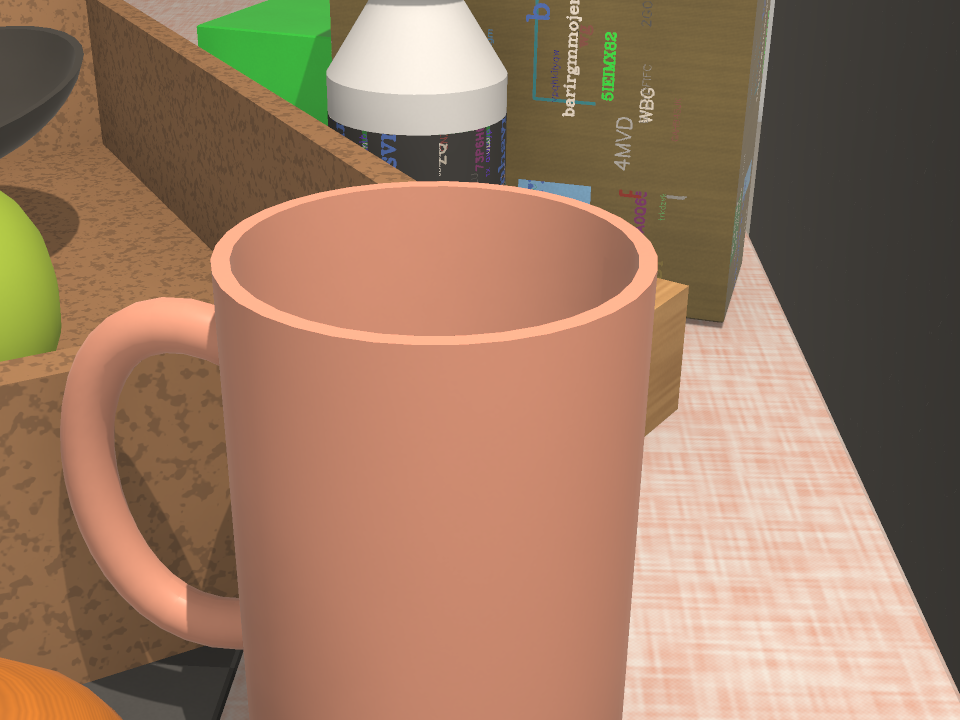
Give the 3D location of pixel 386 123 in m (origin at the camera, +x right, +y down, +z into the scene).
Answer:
(-0.028, -0.071, 0.385)

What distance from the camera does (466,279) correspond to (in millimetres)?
250

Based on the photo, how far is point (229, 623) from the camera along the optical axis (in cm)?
25.1

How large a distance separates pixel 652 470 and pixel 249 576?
6.59 inches

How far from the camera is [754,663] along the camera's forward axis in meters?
0.286

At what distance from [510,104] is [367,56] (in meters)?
0.065

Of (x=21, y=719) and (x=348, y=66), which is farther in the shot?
(x=348, y=66)

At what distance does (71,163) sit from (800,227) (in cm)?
85.4

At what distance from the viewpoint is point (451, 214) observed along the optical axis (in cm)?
24.4

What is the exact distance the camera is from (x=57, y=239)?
50.8 centimetres

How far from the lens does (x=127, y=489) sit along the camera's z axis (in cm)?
26.0

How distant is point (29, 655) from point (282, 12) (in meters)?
0.419

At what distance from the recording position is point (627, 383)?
200 mm

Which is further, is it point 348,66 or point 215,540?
point 348,66

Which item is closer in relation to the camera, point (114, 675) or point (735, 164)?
point (114, 675)

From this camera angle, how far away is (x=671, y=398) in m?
0.387

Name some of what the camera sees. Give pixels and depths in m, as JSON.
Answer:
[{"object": "mug", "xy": [403, 452], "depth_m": 0.187}]

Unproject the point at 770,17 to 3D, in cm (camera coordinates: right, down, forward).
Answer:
(79.0, -93.2, 350.3)
